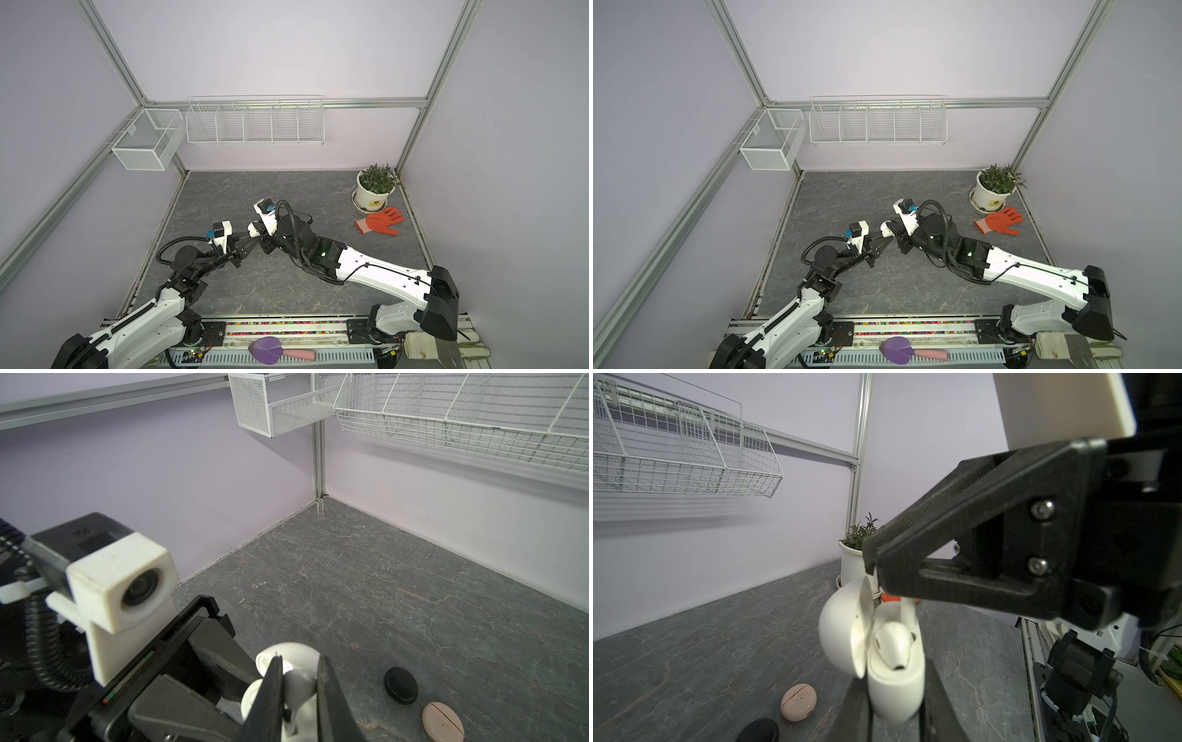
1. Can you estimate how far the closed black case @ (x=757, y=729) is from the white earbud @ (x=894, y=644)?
12.7 inches
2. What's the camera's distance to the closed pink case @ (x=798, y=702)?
12.1 inches
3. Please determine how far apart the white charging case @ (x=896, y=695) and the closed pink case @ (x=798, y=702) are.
12.7 inches
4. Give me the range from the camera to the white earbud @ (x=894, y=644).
2.8 inches
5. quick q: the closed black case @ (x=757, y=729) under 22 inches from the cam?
Yes
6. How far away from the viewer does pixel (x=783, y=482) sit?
24.6 inches
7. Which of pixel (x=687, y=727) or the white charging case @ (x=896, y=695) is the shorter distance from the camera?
The white charging case @ (x=896, y=695)
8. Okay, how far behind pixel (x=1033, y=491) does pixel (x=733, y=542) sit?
18.6 inches
